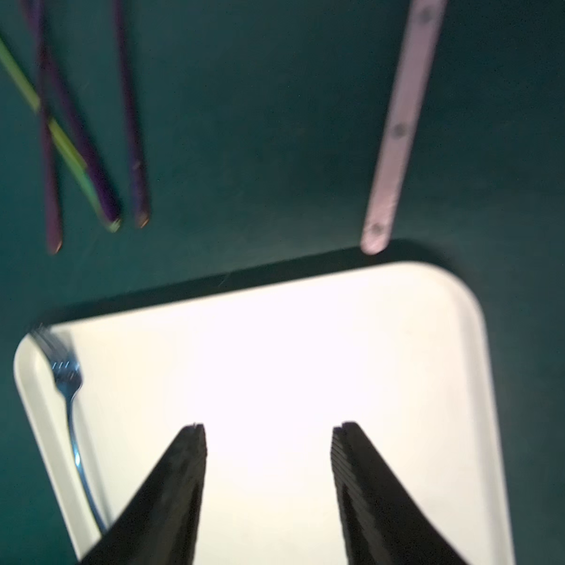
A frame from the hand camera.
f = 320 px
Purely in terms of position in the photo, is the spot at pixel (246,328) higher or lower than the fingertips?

Higher

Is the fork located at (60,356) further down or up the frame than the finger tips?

Up

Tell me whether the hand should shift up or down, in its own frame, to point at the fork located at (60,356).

Down

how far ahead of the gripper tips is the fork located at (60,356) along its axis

0.119 meters

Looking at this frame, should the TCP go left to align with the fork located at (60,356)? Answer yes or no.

Yes

